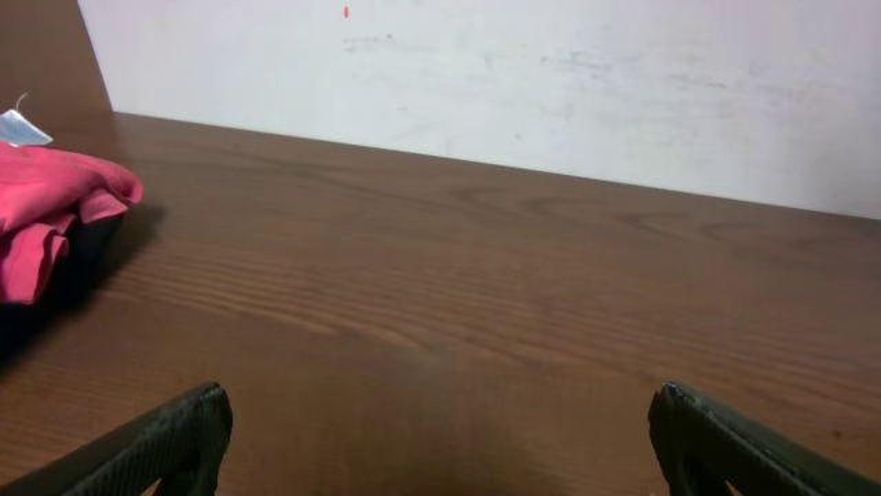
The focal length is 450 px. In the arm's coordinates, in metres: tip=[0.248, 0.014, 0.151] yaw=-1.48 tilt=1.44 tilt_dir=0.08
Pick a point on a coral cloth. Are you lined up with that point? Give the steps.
Coral cloth: pixel (59, 185)
Where the gripper would land if lowered straight down: below the image
Error right in the image: about -0.263 m
Error up in the image: about 0.222 m
Image right, in the arm's axes = (cos(yaw), sin(yaw)) = (cos(-1.48), sin(-1.48)) = (0.091, -0.996)
Image up, in the arm's axes = (-sin(yaw), cos(yaw)) = (0.996, 0.091)
Move = error right * image right + error up * image up = -0.263 * (0.091, -0.996) + 0.222 * (0.996, 0.091) = (0.197, 0.282) m
Target = tip + move = (0.248, 0.014) + (0.197, 0.282) = (0.445, 0.296) m
Length of the move = sqrt(0.197^2 + 0.282^2) = 0.344 m
Lined up (within 0.02 m)? 0.344 >= 0.02, so no
